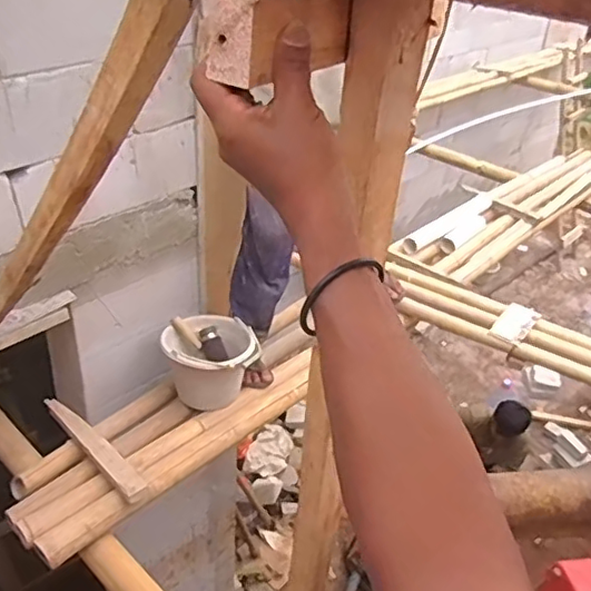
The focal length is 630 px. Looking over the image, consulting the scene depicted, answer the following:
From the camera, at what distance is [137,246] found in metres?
1.816

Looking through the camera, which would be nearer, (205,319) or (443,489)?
(443,489)

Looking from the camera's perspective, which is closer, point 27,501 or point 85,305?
point 27,501

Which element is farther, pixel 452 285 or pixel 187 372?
pixel 452 285

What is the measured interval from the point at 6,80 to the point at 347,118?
1170 millimetres

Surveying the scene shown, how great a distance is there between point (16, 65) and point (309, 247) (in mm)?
1282

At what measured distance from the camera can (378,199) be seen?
20.11 inches

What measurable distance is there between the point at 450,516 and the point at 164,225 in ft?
5.372

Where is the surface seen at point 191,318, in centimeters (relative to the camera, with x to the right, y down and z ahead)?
(-33.0, 7.5, 198.8)

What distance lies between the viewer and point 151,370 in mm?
1944

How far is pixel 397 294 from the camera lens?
2.346 meters

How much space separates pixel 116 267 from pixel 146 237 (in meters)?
0.126

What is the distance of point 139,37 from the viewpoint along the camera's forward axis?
2.105 ft

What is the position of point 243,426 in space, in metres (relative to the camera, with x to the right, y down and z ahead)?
(-0.158, 0.395, 1.882)

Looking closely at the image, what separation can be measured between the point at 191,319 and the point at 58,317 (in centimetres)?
43.6

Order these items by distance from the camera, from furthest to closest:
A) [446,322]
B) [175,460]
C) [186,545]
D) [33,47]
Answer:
[186,545] > [446,322] > [175,460] > [33,47]

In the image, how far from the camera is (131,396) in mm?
1892

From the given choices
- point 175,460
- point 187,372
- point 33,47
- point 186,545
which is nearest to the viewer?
point 33,47

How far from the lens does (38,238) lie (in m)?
1.061

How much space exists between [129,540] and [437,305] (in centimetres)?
148.8

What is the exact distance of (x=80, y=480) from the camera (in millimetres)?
1592

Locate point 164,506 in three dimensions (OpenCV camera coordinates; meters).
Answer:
(-0.530, 0.851, 2.499)

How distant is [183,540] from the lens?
260.8cm
